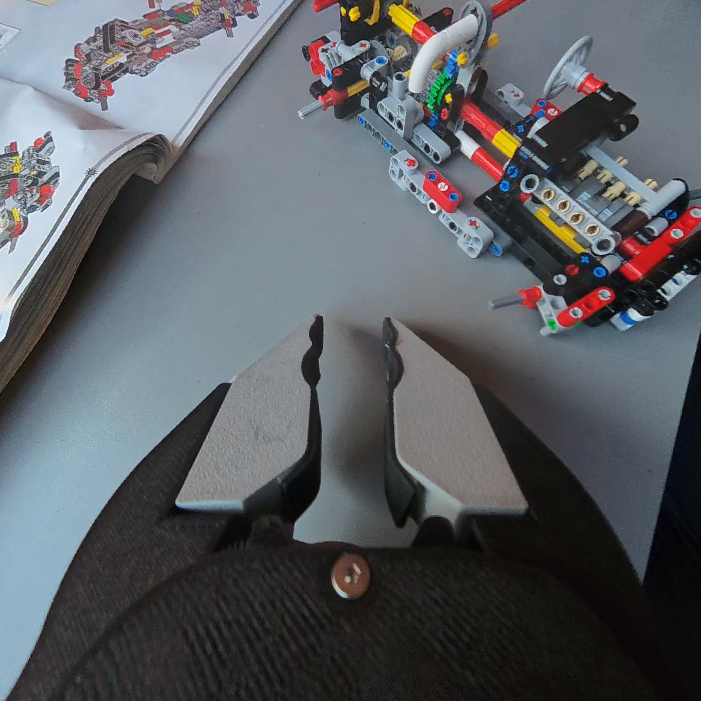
1. How far back from the lens is the spot at (64, 373)? Use cm. Roughly is fine. Format: JSON
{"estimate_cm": 16}
2. In terms of distance from the camera, by what margin does the spot at (155, 316) exceed the spot at (619, 490)? Use cm. Roughly is fine. Format: JSON
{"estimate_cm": 3}
3. Do you think the spot at (95, 24) or the spot at (465, 78) is closer to the camera? Format: JSON
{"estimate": "spot at (465, 78)"}
4. From where this photo was taken, how far away is the spot at (491, 213)? Use cm. Roughly is fine. Format: JSON
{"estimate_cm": 17}
5. what depth is the spot at (109, 297) at
Use cm. Roughly is fine. Format: JSON
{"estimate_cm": 17}
6. Calculate the distance from the spot at (109, 297) to the spot at (619, 490). Use cm. Roughly is fine. Format: JSON
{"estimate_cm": 26}
